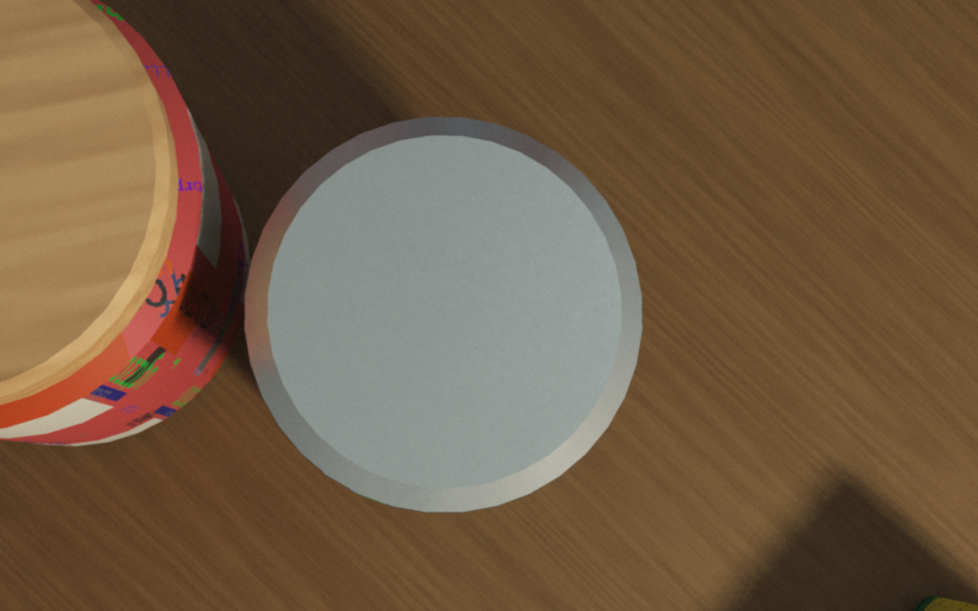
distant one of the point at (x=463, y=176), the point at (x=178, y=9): the point at (x=178, y=9)
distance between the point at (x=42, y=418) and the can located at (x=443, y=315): 0.070 m
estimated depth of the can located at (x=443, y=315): 0.275 m
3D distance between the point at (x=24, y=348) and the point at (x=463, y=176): 0.075 m
